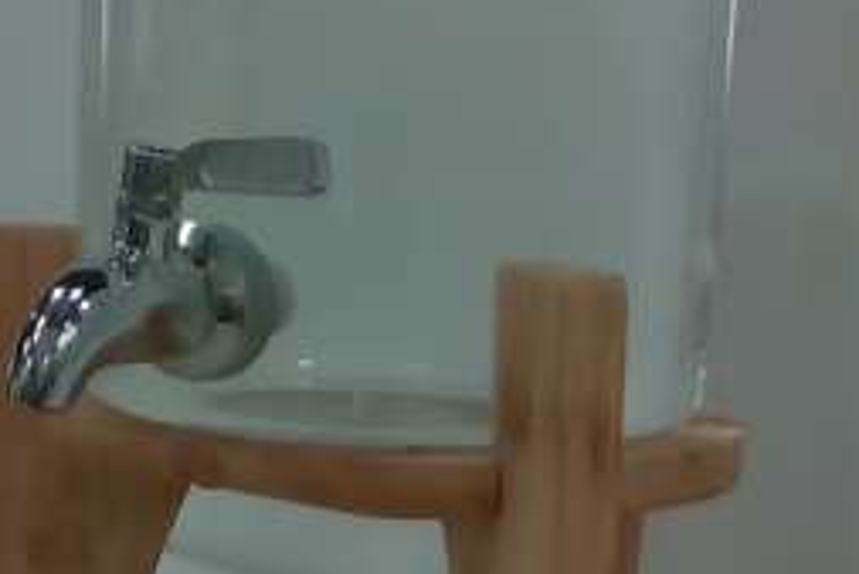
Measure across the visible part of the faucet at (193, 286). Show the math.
Physical size ≈ 4.0 cm
Edges: (113, 238), (273, 334)
Apparent size = sqrt((273 - 113)^2 + (334 - 238)^2) = 187 px
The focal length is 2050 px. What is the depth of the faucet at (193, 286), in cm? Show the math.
Depth = focal length * physical size / apparent size = 2050 * 4.0 / 187 = 43.9 cm
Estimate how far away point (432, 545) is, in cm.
72.1
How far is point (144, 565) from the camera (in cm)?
50.9
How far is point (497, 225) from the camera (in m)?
0.428
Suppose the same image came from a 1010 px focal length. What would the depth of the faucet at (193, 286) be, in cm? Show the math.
Depth = focal length * physical size / apparent size = 1010 * 4.0 / 187 = 21.6 cm
